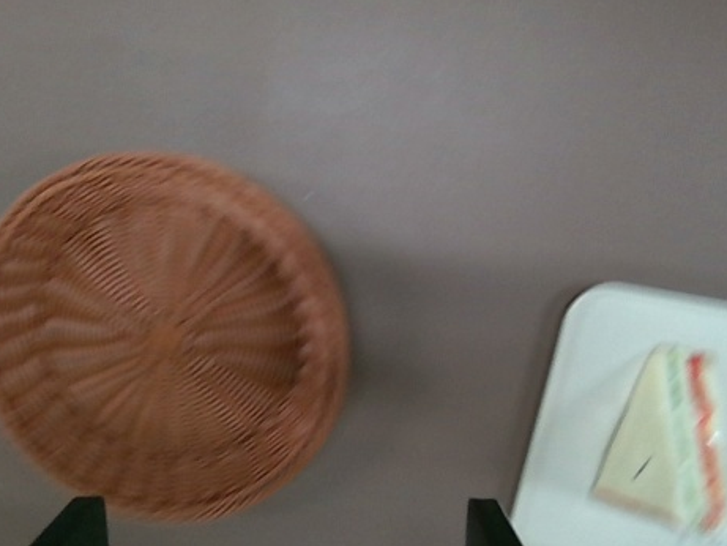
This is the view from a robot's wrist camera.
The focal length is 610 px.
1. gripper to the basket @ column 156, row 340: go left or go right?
left
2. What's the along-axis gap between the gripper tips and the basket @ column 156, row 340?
around 0.349 metres
